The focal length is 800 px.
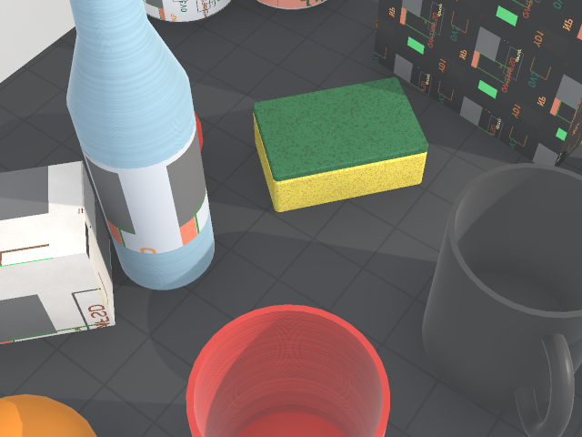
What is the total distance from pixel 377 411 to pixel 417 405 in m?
0.106

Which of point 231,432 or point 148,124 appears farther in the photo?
point 231,432

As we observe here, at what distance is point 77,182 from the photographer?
433 millimetres

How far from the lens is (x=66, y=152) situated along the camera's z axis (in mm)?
550

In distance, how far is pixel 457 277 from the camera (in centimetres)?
37.7

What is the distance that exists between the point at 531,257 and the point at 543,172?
0.074 metres

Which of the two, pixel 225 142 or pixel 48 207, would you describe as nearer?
pixel 48 207

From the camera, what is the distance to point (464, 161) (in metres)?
0.541

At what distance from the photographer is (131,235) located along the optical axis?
1.443 feet

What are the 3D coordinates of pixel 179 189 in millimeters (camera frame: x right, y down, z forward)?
(-58, -15, 418)

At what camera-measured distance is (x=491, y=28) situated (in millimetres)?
495

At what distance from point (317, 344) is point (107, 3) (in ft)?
0.571

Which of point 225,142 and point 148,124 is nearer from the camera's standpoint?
point 148,124

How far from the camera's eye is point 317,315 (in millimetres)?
343

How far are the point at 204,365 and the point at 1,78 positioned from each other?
703 mm

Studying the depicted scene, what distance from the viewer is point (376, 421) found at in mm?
349

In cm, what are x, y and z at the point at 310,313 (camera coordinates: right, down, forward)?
(0.8, 4.1, 34.3)
